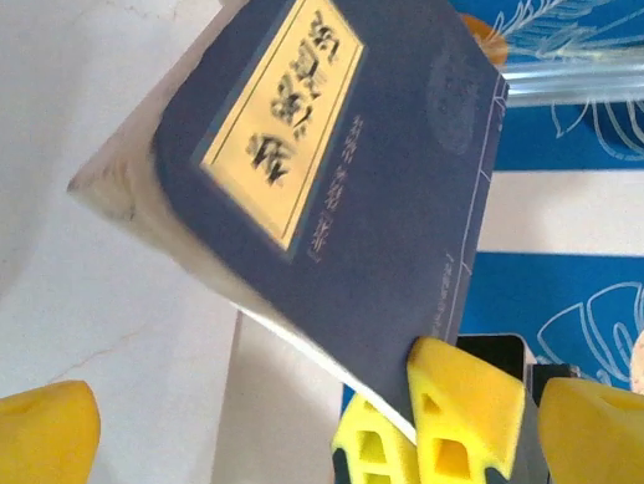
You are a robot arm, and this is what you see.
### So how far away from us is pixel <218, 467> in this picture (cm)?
Estimated at 61.9 centimeters.

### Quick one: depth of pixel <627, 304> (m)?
The camera is 0.565 meters from pixel <627, 304>.

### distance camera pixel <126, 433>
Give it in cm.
I'd estimate 40.5 centimeters.

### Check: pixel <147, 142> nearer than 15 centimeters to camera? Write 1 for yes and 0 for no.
1

